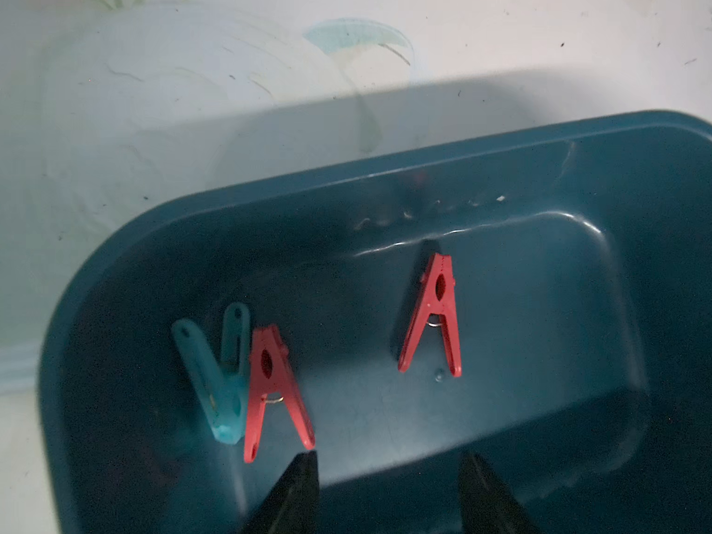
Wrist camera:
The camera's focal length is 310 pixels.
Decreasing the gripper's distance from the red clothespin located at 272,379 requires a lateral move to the left.
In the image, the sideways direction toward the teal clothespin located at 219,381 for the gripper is left.
